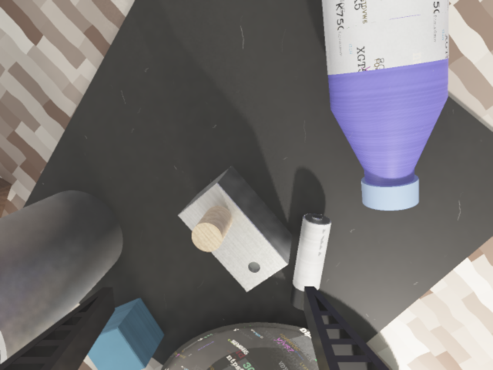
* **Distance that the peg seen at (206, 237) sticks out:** 1.0 in
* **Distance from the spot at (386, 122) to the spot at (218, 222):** 3.9 in
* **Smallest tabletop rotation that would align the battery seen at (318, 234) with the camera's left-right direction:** 84 degrees
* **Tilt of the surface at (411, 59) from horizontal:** 15 degrees
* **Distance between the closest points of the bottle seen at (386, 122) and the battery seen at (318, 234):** 1.2 in
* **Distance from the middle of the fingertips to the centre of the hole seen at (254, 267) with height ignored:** 0.8 in
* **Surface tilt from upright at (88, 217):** 2 degrees
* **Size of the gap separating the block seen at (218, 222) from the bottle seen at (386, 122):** 2.2 in
